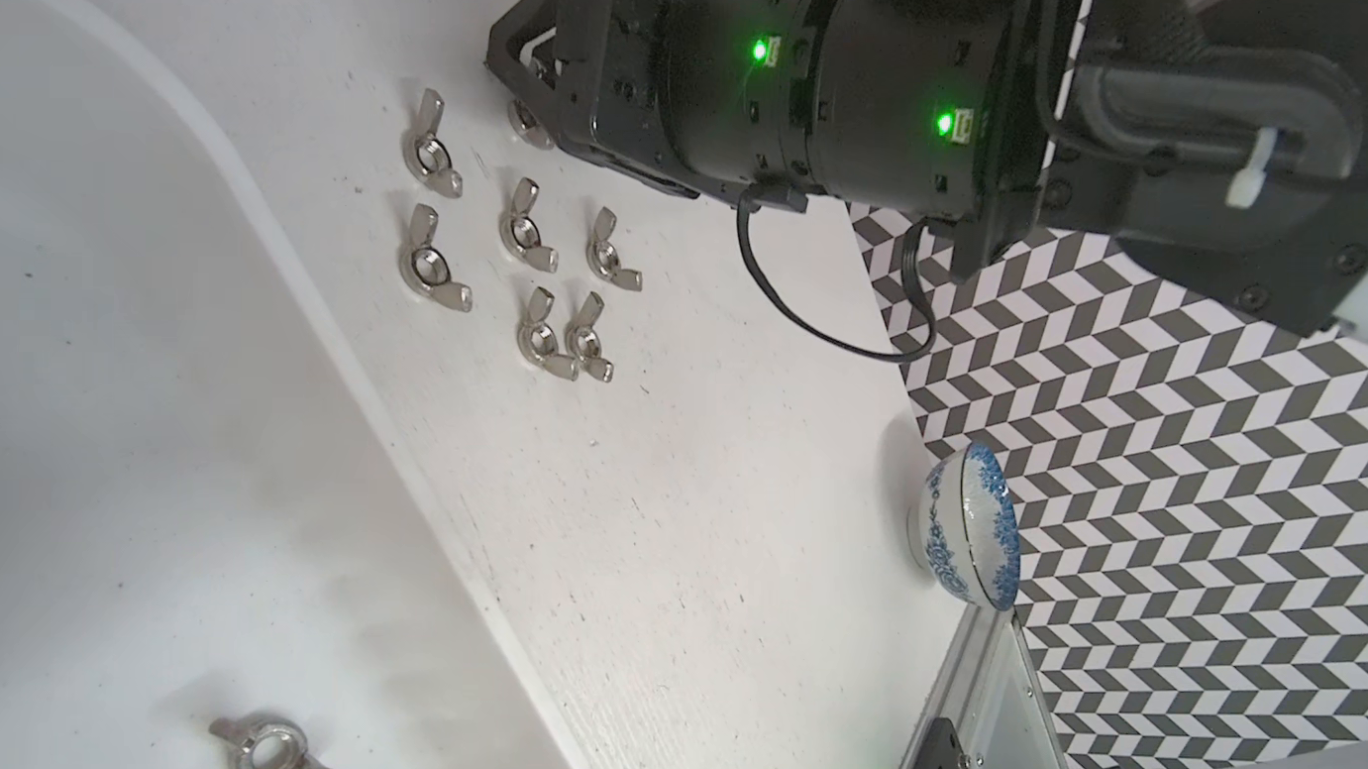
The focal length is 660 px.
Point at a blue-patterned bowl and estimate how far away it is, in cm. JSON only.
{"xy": [967, 533], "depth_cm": 43.3}
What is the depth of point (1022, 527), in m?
0.575
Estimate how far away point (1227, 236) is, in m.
0.145
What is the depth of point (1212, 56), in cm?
13.3
